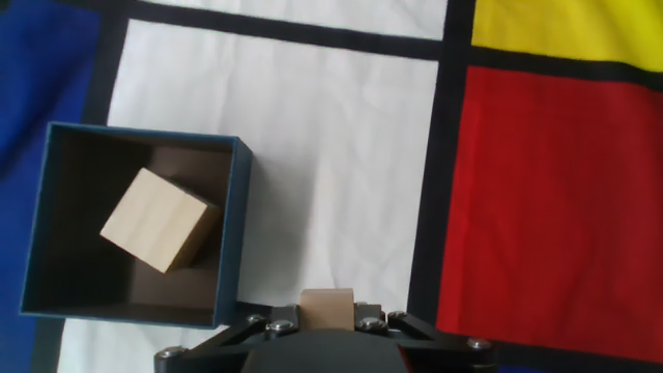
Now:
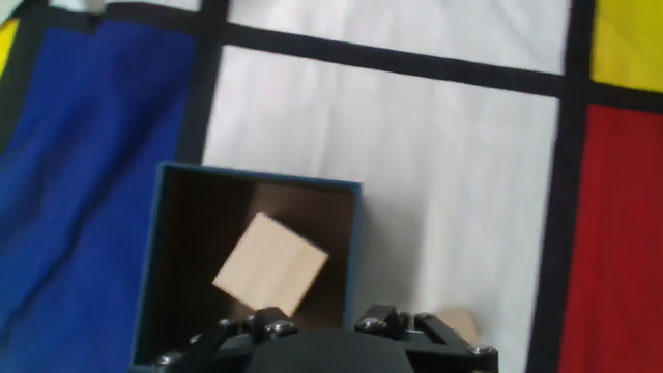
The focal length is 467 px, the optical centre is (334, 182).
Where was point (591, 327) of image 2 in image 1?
[468, 271]
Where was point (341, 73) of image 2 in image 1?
[239, 42]
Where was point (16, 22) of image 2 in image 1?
out of view
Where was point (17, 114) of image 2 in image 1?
out of view
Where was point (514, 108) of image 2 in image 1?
[398, 72]
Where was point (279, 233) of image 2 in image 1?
[163, 183]
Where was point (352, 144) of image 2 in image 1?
[249, 108]
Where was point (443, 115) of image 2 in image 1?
[333, 80]
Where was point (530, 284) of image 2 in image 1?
[413, 232]
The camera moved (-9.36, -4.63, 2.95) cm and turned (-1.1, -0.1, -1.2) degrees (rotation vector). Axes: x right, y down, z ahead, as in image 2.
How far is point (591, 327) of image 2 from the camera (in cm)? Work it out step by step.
In image 1: (468, 271)
Lens distortion: small
Corrected for the turn = (468, 271) rotated by (1.1, 0.1, 1.2) degrees = (467, 265)
Disparity in x = 467 - 591 = -124 px
Pixels from centre = 467 - 334 = 133 px
Depth = (focal length * move right - pixels from centre * move ahead) / disparity = (467 * (-9.36) - 133 * 2.95) / (-124) = (-4371.12 - 392.35) / (-124) = -4763.47 / (-124) = 38.4 cm
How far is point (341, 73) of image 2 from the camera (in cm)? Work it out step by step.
In image 1: (239, 42)
Lens distortion: small
Corrected for the turn = (239, 42) rotated by (1.1, 0.1, 1.2) degrees = (242, 30)
Disparity in x = 242 - 341 = -99 px
Pixels from centre = 242 - 334 = -92 px
Depth = (focal length * move right - pixels from centre * move ahead) / disparity = (467 * (-9.36) - (-92) * 2.95) / (-99) = (-4371.12 - (-271.4)) / (-99) = -4099.72 / (-99) = 41.4 cm
